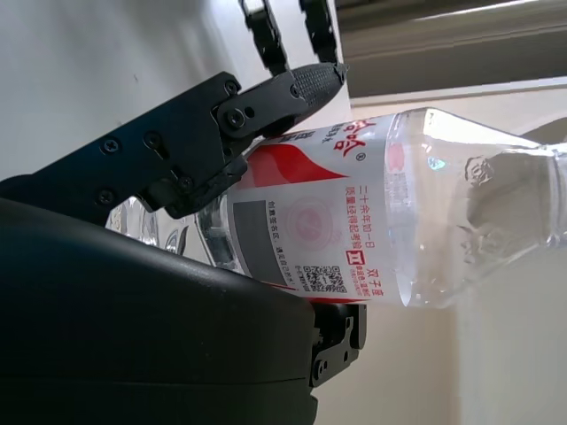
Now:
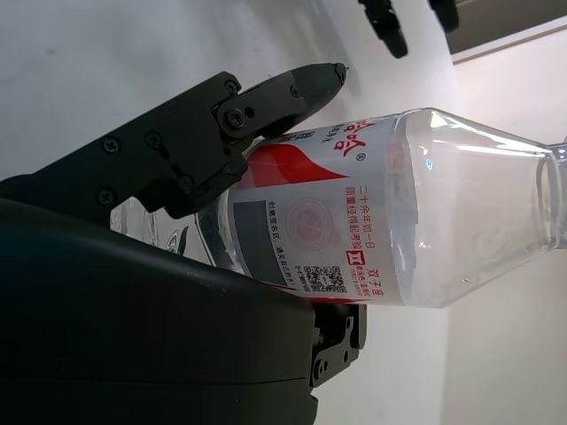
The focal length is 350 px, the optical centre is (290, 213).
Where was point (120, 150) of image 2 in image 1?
on the gripper
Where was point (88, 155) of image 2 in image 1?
on the gripper
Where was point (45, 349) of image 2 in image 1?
on the gripper
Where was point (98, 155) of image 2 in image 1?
on the gripper
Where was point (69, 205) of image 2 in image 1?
on the gripper
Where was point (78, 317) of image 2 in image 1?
on the gripper
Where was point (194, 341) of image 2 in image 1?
on the gripper
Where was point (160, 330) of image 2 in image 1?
on the gripper
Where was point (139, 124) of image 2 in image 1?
on the gripper
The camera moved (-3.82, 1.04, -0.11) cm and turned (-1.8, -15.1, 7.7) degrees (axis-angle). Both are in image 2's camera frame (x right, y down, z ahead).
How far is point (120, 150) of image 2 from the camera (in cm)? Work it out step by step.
Match in image 1: it moves with the camera, so can't triangulate
Depth: about 7.2 cm
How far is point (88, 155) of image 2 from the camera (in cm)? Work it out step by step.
Match in image 1: it moves with the camera, so can't triangulate
Depth: about 6.9 cm
